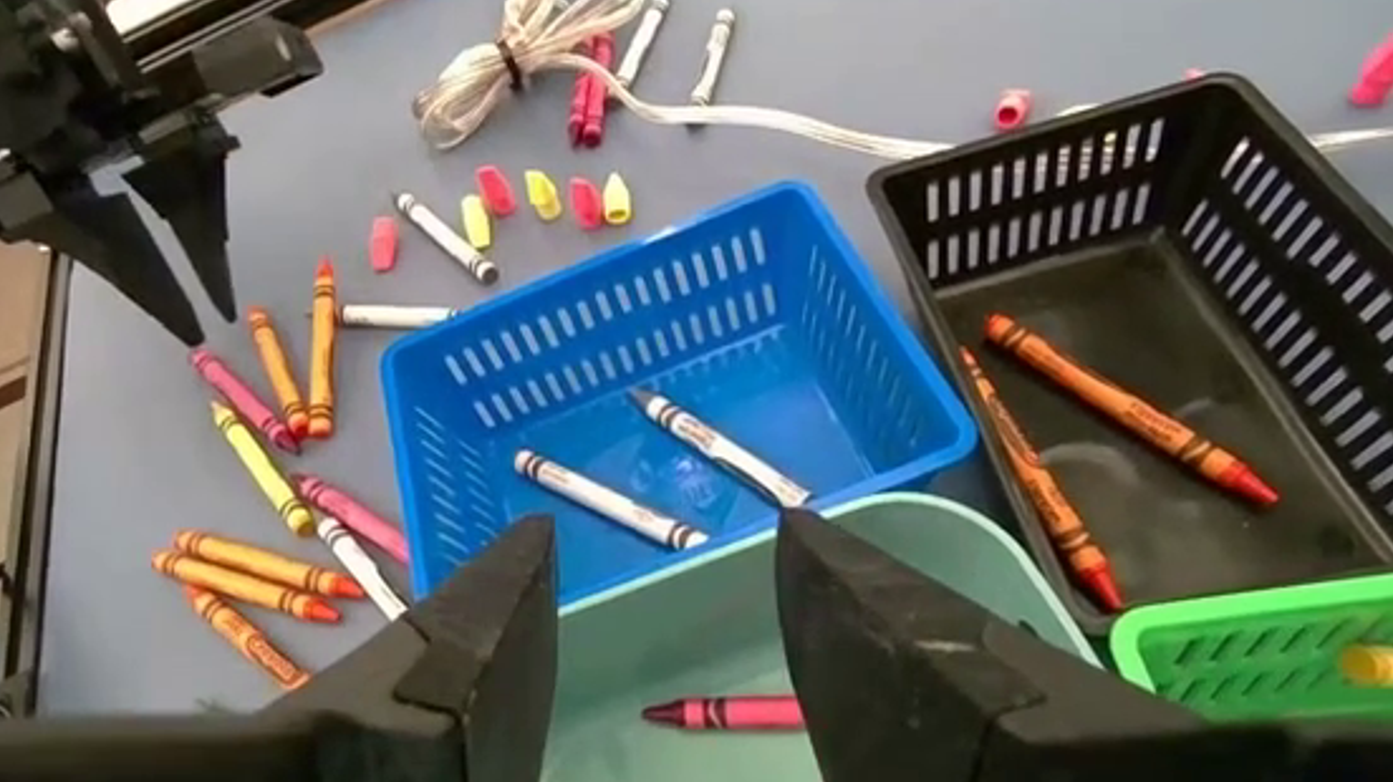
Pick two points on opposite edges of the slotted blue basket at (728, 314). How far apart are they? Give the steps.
Physical size ~ 15.0 cm
Opposite edges: (401, 484), (899, 318)
Apparent size = sqrt((899 - 401)**2 + (484 - 318)**2) = 525 px
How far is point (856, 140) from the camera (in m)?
0.337
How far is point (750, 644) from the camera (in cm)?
23.7
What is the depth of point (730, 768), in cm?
22.9
